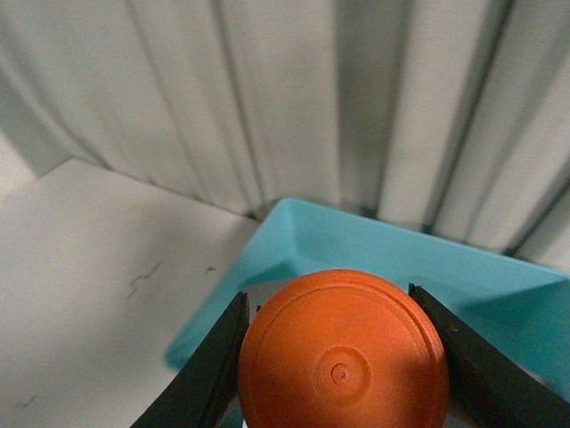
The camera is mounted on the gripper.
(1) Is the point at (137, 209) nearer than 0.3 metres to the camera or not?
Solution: no
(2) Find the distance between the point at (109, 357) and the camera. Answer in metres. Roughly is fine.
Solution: Looks like 0.42 metres.
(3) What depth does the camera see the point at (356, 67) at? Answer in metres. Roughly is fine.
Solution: I'd say 0.30 metres.
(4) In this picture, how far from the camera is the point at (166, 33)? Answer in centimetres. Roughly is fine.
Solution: It's about 35 centimetres away.
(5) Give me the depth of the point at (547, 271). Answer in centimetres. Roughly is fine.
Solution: That's 32 centimetres.
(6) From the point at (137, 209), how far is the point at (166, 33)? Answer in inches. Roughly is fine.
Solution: It's about 13 inches.
